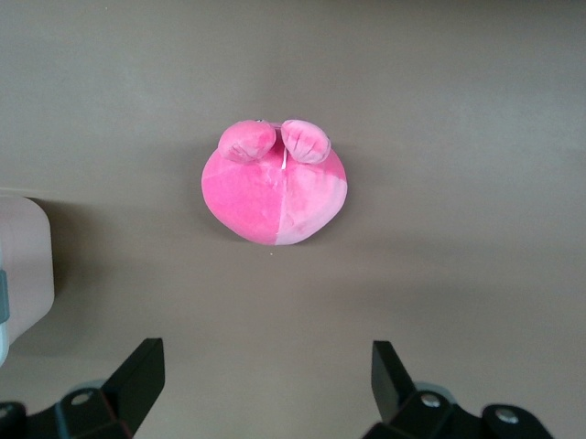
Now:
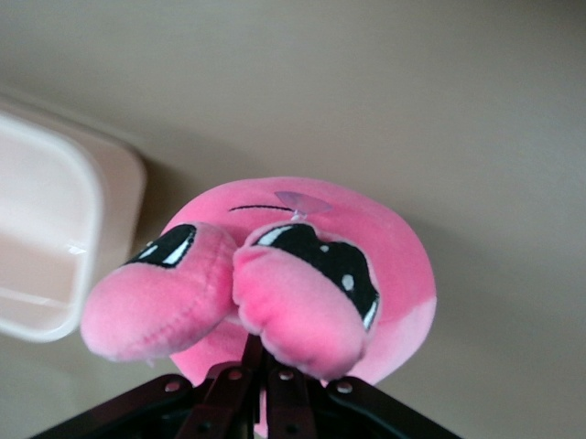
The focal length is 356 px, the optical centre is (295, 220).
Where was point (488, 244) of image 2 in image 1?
[353, 188]
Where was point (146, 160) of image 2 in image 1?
[44, 206]
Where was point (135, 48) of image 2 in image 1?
[12, 116]
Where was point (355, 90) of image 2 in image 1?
[199, 97]
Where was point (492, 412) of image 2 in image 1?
[423, 338]
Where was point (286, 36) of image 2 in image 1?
[131, 72]
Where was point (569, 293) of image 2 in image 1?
[434, 208]
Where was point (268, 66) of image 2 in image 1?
[125, 99]
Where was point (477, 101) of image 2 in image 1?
[295, 78]
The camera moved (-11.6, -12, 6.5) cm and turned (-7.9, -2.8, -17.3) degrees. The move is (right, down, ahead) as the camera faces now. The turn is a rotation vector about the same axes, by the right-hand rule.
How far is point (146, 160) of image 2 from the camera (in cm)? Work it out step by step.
Match in image 1: (44, 206)
Lens distortion: small
Corrected for the turn = (44, 206) rotated by (7.9, 2.8, 17.3) degrees = (85, 86)
Disparity in y = 86 - 160 = -74 px
Pixels from centre = 86 - 220 = -134 px
Depth = (focal length * move down - pixels from centre * move ahead) / disparity = (356 * (-12) - (-134) * 6.5) / (-74) = (-4272 - (-871)) / (-74) = -3401 / (-74) = 46.0 cm
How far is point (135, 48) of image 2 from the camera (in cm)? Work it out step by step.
Match in image 1: (12, 116)
Lens distortion: small
Corrected for the turn = (12, 116) rotated by (7.9, 2.8, 17.3) degrees = (73, -16)
Disparity in y = -16 - 48 = -64 px
Pixels from centre = -16 - 220 = -236 px
Depth = (focal length * move down - pixels from centre * move ahead) / disparity = (356 * (-12) - (-236) * 6.5) / (-64) = (-4272 - (-1534)) / (-64) = -2738 / (-64) = 42.8 cm
